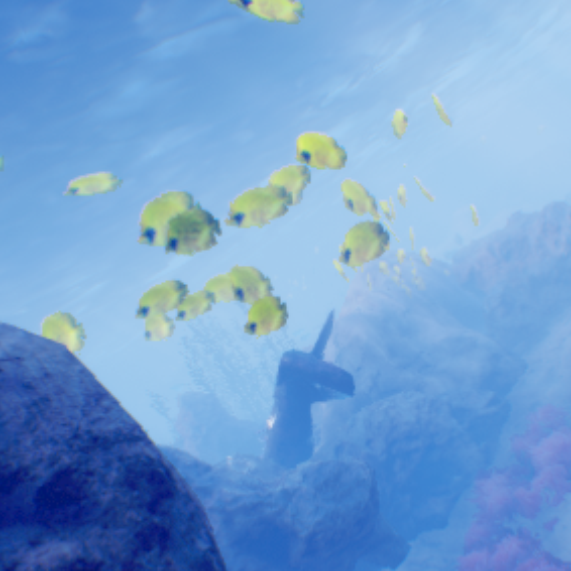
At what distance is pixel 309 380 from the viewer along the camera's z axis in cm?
1513

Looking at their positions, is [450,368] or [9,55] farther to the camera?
[450,368]

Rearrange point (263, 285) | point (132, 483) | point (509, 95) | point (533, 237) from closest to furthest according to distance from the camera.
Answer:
point (132, 483) → point (263, 285) → point (533, 237) → point (509, 95)

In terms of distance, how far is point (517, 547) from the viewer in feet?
42.3

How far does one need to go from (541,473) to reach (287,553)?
20.7 ft

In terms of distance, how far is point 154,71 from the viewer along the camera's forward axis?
19.3m

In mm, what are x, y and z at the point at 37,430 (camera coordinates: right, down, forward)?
(-2018, 1223, 5342)

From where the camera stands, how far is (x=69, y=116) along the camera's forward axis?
1888cm

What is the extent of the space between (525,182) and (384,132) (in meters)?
16.6

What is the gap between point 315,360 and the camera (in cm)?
1442

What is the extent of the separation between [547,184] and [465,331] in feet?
123

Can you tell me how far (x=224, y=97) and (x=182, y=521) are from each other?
2013cm

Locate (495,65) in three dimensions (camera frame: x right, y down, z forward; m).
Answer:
(14.94, -15.10, 47.00)

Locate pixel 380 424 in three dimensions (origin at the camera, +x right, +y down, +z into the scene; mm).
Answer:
(2571, 3792, 16800)

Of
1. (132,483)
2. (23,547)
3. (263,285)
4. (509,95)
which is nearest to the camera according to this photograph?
(23,547)

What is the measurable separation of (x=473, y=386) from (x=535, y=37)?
35.5 meters

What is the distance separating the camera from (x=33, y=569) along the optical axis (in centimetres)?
458

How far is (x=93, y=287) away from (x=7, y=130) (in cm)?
2211

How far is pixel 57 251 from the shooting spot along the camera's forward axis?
29.0 meters

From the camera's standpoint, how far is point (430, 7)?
27.7 m

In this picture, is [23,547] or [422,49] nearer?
[23,547]

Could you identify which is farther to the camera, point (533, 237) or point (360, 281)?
point (360, 281)

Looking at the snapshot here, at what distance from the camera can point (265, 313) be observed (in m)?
6.31
